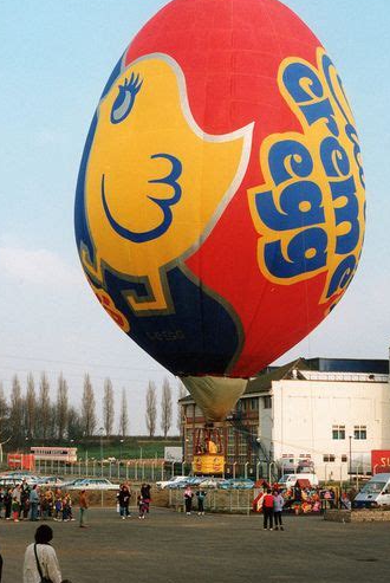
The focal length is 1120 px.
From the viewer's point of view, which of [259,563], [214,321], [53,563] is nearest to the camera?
[53,563]

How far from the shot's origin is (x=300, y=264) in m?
29.2

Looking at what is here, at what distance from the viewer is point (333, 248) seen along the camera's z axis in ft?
98.7

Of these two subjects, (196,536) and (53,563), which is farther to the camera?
(196,536)

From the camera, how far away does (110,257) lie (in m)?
29.8

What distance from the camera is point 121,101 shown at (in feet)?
99.5

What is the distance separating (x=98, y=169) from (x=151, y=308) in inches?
160

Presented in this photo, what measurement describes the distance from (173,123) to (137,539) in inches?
464

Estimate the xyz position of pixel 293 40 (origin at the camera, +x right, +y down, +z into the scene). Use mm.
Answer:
(2672, -6784, 30575)

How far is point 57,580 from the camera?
45.6 feet

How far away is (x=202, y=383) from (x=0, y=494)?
22.6m

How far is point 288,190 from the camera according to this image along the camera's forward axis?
28.5 metres

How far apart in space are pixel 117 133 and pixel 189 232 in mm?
3760

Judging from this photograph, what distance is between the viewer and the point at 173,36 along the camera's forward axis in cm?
3020

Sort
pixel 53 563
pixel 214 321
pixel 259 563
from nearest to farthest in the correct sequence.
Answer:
pixel 53 563, pixel 259 563, pixel 214 321

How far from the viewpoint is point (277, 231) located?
28484mm

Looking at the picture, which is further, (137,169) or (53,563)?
(137,169)

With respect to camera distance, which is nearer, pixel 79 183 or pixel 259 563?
pixel 259 563

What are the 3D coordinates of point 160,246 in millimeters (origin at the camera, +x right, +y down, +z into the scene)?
(-888, -1143, 28551)

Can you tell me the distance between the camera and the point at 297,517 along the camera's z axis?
46241 mm

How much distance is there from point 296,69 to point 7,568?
15016mm

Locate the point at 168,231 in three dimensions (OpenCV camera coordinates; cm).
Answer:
(-67, -152, 2834)

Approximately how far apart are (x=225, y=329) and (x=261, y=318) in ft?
3.33
